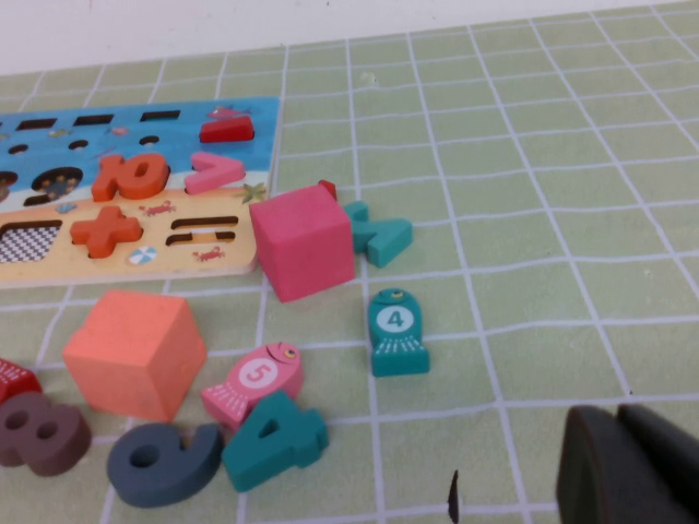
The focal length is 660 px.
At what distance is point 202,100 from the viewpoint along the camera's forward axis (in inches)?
19.44

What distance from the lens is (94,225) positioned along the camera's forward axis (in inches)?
14.40

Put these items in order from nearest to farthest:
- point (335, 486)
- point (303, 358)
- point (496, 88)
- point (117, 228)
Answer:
point (335, 486) → point (303, 358) → point (117, 228) → point (496, 88)

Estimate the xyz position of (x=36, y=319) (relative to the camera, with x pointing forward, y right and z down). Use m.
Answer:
(0.335, -0.153, 0.025)

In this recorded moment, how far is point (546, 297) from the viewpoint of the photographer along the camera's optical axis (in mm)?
323

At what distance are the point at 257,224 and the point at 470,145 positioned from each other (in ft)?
0.581

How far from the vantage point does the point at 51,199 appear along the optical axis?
0.405m

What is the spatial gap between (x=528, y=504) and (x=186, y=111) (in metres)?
0.359

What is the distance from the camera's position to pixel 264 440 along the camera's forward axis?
0.252 m

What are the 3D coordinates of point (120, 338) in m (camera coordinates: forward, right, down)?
(0.267, -0.088, 0.028)

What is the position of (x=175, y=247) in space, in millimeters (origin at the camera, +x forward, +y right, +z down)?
(360, -90, -12)

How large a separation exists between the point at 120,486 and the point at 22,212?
8.47 inches

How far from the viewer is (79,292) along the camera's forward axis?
347 millimetres

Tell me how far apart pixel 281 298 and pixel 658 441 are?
245 mm

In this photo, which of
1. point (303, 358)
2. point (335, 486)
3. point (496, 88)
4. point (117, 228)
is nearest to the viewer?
point (335, 486)

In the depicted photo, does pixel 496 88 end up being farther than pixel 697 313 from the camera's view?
Yes

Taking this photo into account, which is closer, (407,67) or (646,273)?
(646,273)

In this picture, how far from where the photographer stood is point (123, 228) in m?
0.363

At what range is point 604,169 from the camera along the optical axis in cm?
39.9

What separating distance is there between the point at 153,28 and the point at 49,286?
0.937ft

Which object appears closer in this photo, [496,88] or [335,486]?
[335,486]

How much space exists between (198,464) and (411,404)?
0.296ft

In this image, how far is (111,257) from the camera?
359 millimetres
